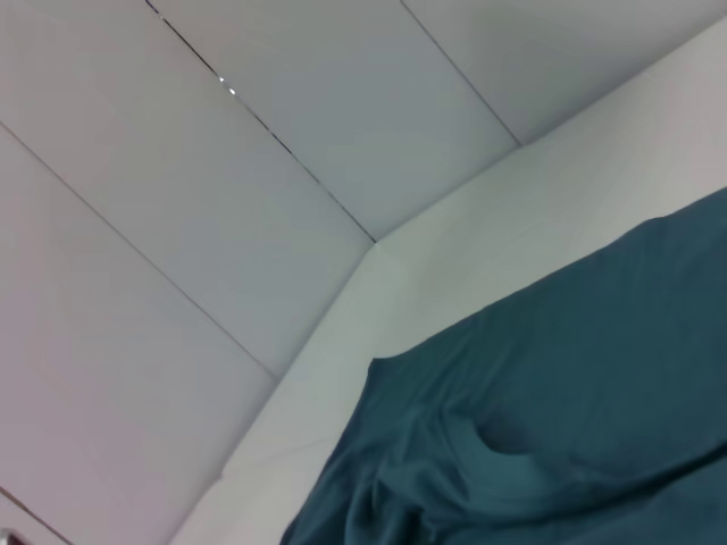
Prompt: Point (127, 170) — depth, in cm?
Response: Around 112.7 cm.

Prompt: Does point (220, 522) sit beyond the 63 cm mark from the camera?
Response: Yep.

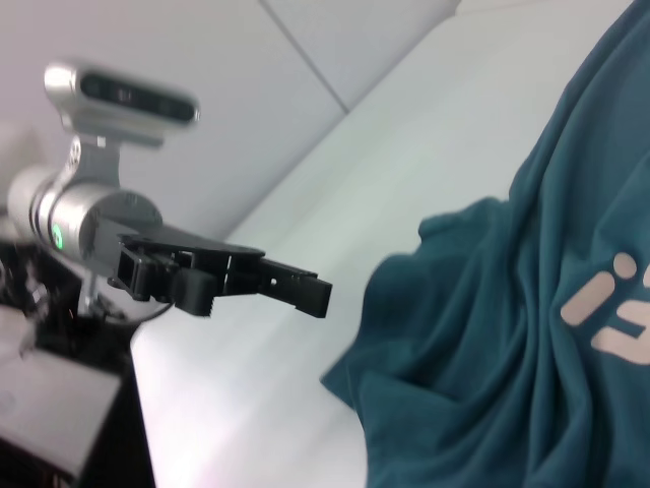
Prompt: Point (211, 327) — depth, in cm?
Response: Around 69.2 cm.

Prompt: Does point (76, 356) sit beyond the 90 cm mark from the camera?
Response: Yep.

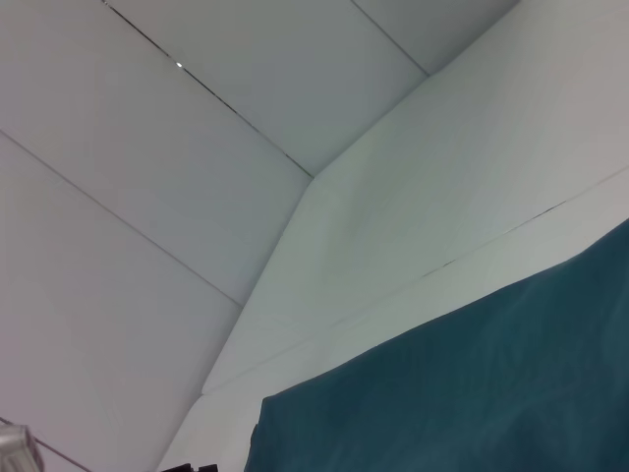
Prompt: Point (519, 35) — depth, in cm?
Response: Around 86.4 cm.

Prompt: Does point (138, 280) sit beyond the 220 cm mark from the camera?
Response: Nope.

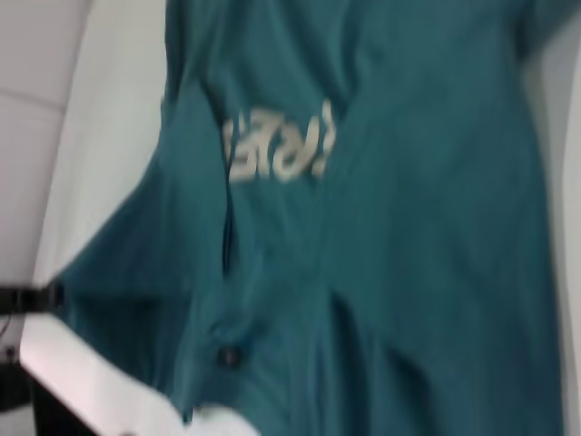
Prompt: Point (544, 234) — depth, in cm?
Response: Around 24.8 cm.

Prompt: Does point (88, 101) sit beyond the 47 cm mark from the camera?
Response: Yep.

